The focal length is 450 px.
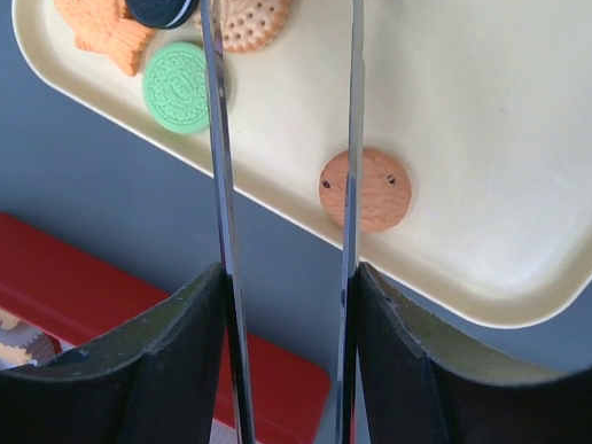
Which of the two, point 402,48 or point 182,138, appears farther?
point 182,138

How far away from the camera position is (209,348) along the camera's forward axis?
115 mm

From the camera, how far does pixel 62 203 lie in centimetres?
27.2

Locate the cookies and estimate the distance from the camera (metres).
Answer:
[364, 191], 0.211 metres

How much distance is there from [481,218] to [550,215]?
29 mm

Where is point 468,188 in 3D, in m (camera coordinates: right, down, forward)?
(0.079, -0.015, 0.205)

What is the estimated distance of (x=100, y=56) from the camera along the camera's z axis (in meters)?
0.233

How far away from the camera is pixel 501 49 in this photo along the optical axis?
18.3cm

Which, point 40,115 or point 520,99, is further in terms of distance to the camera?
point 40,115

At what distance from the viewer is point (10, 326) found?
11.01 inches

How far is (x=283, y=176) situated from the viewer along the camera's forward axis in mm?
227

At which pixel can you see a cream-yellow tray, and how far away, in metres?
(531,103), 0.187 metres

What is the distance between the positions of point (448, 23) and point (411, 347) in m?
0.155

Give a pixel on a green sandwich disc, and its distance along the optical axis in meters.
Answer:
(170, 86), 0.221 meters

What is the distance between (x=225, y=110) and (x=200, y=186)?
0.045 metres

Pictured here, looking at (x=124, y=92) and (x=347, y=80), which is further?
(x=124, y=92)

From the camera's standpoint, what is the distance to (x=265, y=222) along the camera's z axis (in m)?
0.239

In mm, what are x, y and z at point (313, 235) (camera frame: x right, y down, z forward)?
(9, 7, 234)

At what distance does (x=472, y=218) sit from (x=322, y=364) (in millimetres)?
117

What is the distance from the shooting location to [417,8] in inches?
7.35
